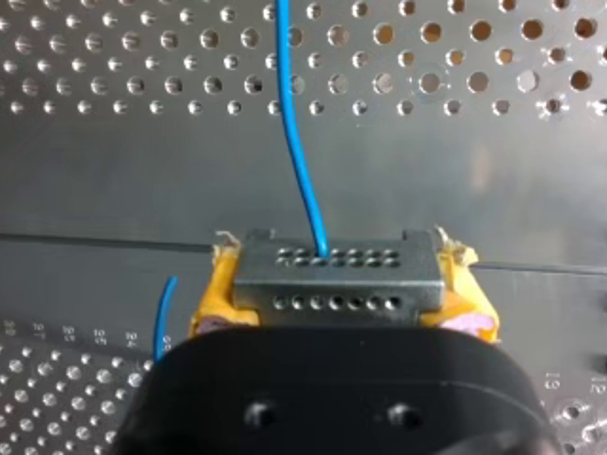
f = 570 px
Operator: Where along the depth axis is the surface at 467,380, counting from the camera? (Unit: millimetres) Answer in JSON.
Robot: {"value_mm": 78}
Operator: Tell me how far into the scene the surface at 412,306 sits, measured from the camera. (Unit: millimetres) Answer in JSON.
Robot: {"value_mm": 116}
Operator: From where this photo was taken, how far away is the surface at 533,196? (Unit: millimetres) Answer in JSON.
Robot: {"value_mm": 243}
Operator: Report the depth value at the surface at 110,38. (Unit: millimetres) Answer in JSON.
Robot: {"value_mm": 292}
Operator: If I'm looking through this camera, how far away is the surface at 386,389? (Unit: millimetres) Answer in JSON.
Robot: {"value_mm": 77}
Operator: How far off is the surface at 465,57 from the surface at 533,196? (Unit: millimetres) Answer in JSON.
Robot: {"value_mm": 66}
